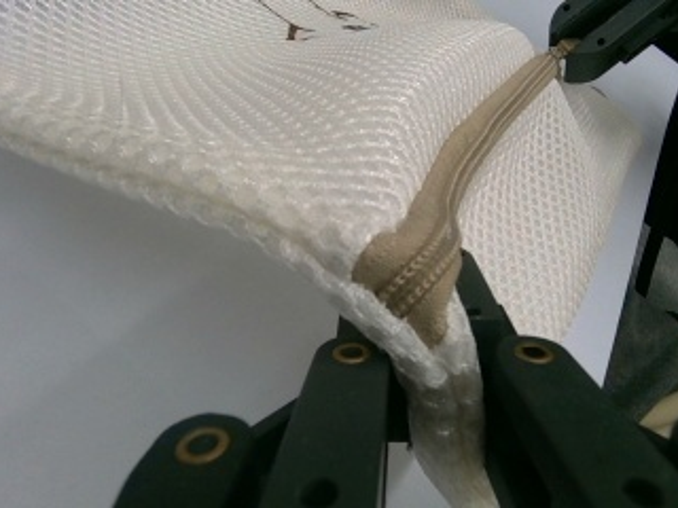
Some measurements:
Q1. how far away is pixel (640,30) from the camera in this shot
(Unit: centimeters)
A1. 17.0 centimeters, roughly.

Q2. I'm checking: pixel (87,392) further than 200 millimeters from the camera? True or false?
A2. false

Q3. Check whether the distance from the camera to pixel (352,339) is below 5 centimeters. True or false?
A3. false

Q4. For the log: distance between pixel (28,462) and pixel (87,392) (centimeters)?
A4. About 1.5 centimeters.

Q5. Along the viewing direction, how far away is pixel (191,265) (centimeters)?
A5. Somewhere near 12.6 centimeters.

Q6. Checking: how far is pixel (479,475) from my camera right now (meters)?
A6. Pixel (479,475) sits about 0.074 meters away.

